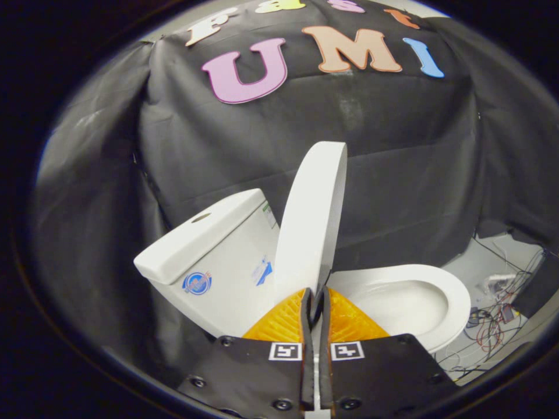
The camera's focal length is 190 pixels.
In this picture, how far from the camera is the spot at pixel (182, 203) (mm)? 644 millimeters
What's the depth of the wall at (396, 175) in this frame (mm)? 605 millimeters
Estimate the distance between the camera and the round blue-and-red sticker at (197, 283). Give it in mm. 257 millimeters
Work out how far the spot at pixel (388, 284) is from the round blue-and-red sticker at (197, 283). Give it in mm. 449 millimeters
